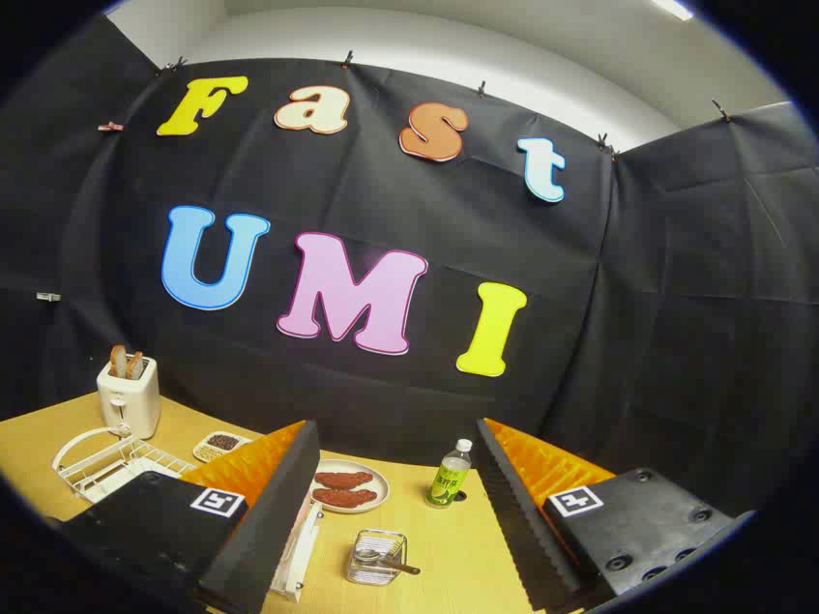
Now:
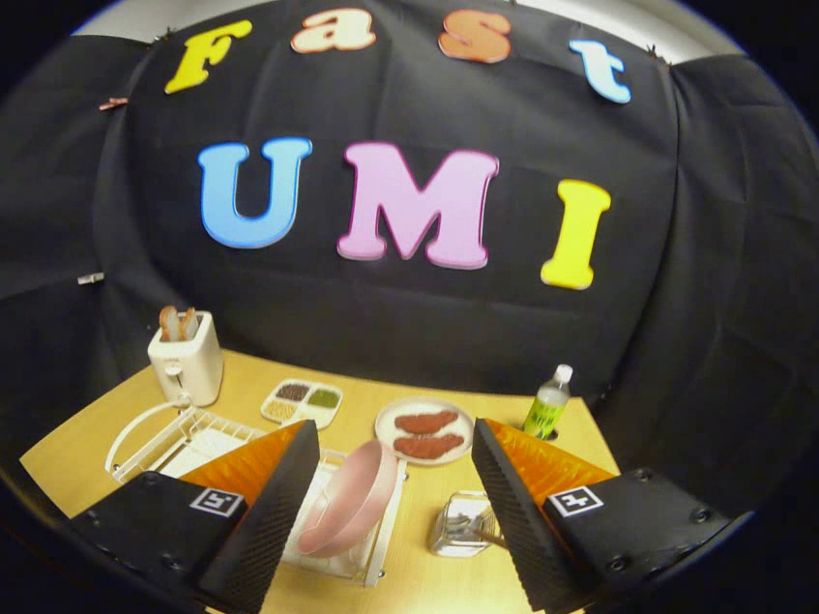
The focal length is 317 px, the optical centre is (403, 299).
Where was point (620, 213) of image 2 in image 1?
[536, 309]
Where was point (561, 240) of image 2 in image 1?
[477, 334]
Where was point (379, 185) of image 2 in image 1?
[321, 273]
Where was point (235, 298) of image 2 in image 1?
[179, 352]
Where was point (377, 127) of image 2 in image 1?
[328, 217]
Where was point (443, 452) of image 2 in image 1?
[357, 503]
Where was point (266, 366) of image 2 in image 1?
[199, 418]
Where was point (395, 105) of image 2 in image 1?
[348, 198]
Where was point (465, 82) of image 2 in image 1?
[413, 179]
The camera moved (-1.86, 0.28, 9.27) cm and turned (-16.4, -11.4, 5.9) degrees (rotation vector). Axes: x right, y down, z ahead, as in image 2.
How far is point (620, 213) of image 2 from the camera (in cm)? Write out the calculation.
In image 1: (536, 309)
Lens distortion: too large to triangulate
Estimated depth ~ 63.1 cm
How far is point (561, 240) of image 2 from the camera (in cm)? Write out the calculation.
In image 1: (477, 334)
Lens distortion: too large to triangulate
Estimated depth ~ 66.9 cm
